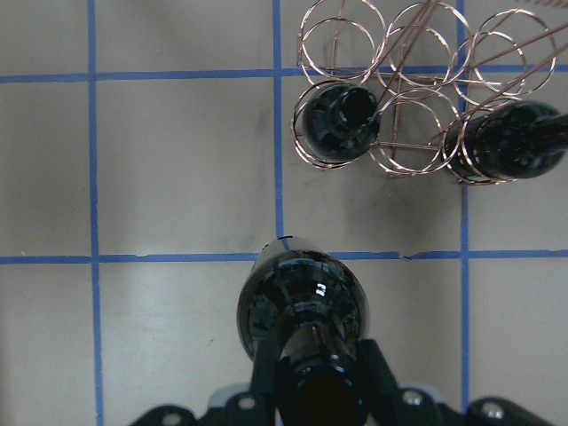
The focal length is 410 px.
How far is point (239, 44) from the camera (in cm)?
52.8
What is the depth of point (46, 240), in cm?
54.1
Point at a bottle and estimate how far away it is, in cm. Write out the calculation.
Pixel: (517, 141)
Edge pixels: (506, 105), (510, 177)
Size in the image = sqrt((510 - 506)**2 + (177 - 105)**2) = 72 px
True size ~ 6.6 cm
Depth = focal length * true size / size in the image = 410 * 6.6 / 72 = 37.6 cm
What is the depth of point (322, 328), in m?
0.16
